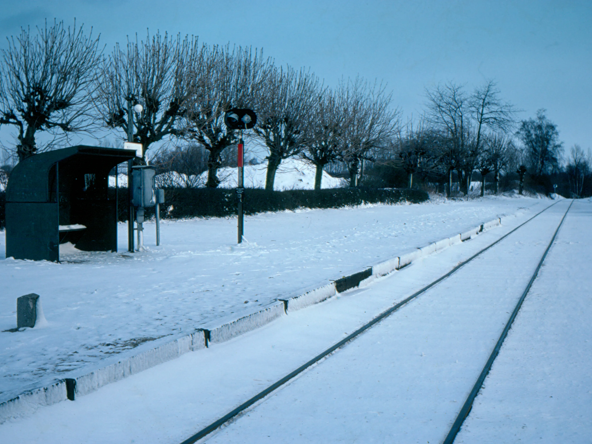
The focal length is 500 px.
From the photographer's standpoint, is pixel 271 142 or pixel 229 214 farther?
pixel 271 142

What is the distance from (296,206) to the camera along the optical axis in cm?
2463

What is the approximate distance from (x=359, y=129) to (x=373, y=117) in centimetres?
193

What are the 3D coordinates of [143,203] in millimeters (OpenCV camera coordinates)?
(-3042, -359, 9974)

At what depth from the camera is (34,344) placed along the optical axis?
4.15 metres

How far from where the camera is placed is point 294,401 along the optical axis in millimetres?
3324

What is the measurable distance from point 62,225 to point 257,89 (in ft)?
54.1

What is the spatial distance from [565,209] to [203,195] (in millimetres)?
26322

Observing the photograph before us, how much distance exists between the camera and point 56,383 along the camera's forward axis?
326 cm

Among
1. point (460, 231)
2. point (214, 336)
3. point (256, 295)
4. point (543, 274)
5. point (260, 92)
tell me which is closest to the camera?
point (214, 336)

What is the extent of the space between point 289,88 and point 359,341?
78.8 feet

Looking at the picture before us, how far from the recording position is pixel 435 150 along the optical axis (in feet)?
156

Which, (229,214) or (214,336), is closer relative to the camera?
(214,336)

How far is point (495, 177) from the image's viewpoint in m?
58.9

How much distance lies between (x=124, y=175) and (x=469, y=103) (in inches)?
1363

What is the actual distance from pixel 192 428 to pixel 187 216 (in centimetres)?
1638

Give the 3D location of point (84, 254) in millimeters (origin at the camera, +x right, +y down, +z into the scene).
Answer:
(-4077, 632, 9639)

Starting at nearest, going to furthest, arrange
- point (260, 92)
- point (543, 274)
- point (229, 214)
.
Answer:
1. point (543, 274)
2. point (229, 214)
3. point (260, 92)

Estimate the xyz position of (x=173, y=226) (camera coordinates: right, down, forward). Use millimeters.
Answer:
(-4029, 139, 16491)

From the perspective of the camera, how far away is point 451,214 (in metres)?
24.1

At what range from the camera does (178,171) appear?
30472 mm

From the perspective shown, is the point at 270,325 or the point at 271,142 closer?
the point at 270,325

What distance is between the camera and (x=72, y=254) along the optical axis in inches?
380
